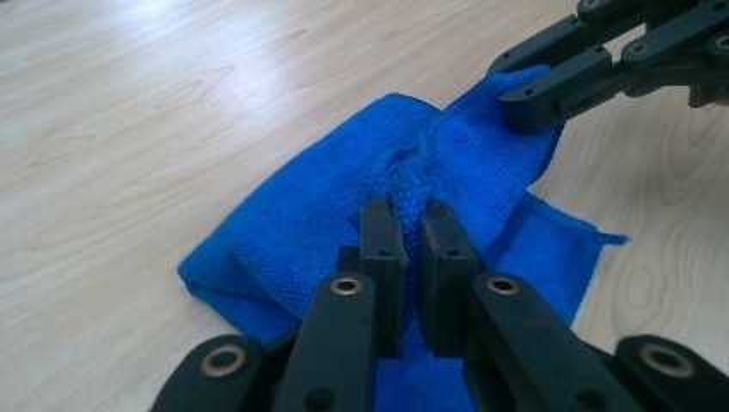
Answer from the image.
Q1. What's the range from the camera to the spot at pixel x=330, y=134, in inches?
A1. 8.3

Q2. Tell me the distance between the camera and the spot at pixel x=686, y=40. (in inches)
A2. 4.8

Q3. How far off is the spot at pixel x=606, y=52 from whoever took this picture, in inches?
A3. 5.2

